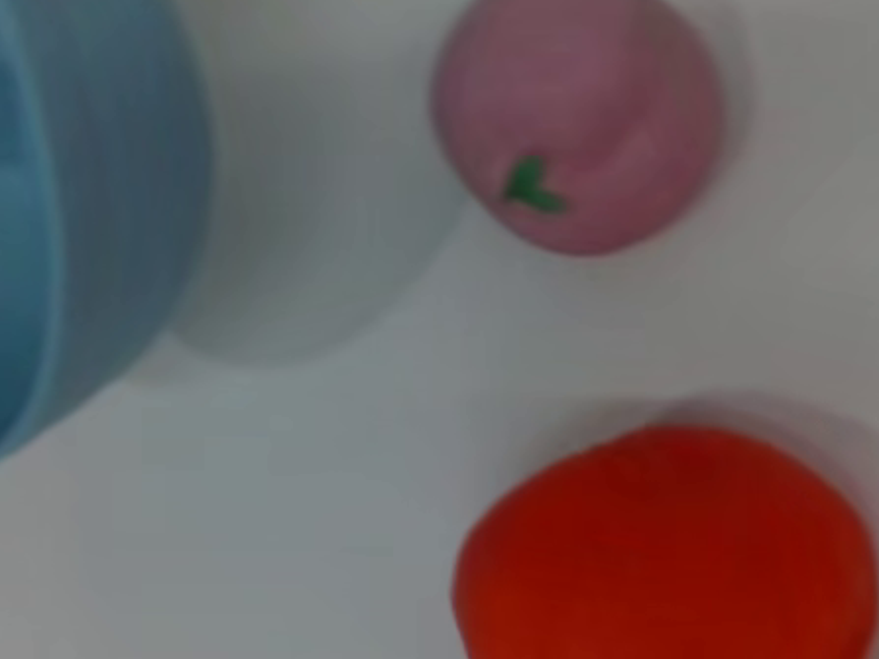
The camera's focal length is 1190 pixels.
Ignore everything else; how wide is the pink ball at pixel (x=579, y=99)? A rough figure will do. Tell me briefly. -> roughly 6 centimeters
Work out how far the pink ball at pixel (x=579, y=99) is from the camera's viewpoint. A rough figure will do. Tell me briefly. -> 24 centimeters.
